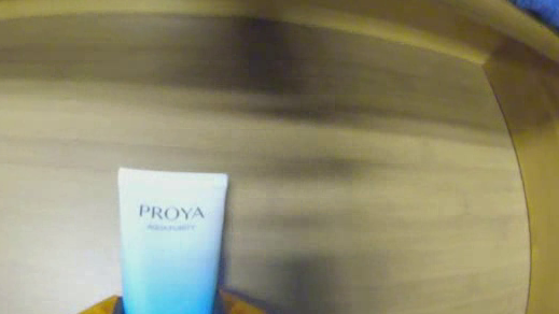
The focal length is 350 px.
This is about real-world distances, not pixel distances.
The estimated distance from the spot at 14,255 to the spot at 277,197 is 13.8cm.
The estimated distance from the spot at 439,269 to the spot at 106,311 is 19.1cm.
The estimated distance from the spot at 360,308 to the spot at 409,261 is 4.5cm.
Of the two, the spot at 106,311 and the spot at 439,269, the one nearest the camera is the spot at 106,311.
